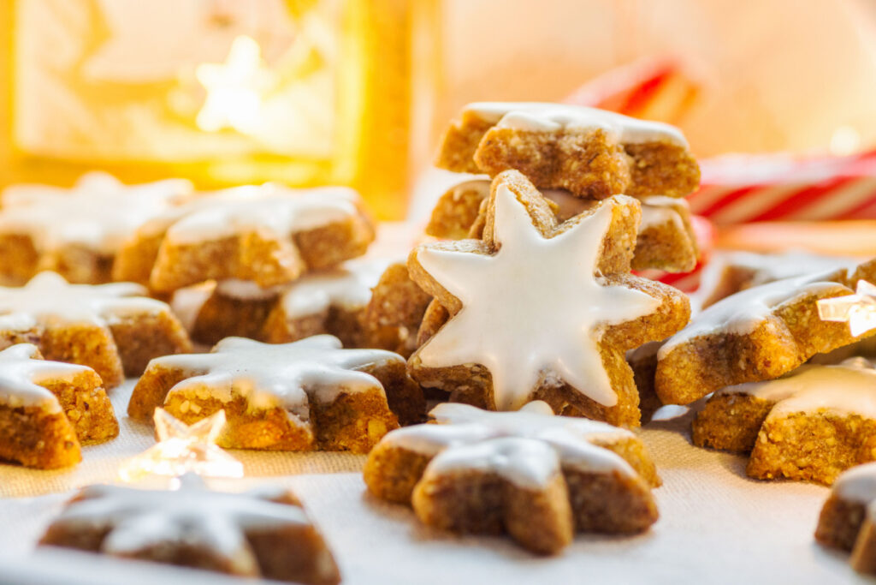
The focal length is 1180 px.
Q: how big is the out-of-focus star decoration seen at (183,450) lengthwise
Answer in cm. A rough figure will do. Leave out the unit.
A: 2
